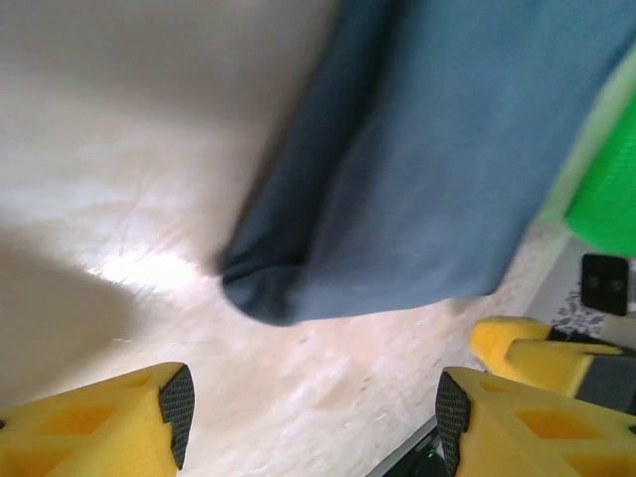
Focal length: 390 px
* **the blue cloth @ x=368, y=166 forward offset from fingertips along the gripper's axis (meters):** 0.04
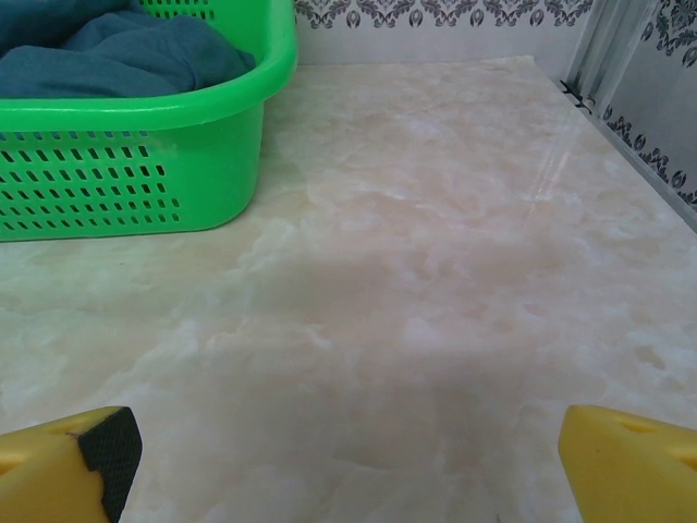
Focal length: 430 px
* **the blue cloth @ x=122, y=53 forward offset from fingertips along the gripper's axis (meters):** 0.21
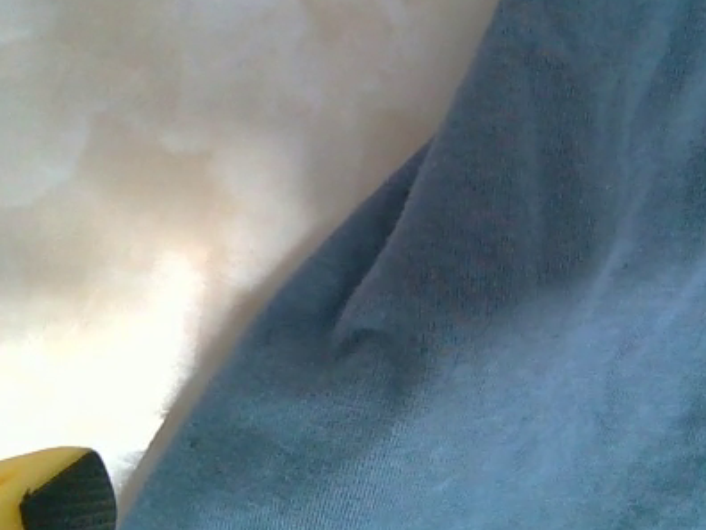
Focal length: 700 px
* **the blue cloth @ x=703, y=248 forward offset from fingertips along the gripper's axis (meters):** 0.06
